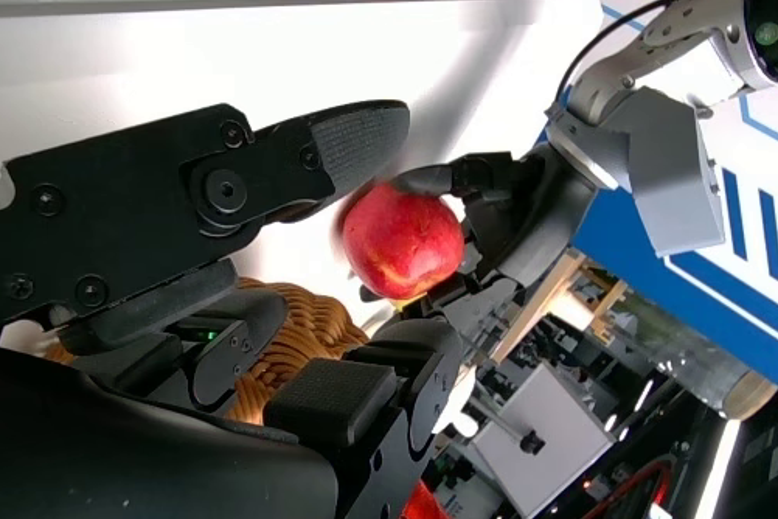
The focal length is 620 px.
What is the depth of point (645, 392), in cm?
541.2
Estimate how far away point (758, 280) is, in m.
1.021
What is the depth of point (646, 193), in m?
0.289
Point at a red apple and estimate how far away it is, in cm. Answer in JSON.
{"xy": [401, 238], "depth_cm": 38.2}
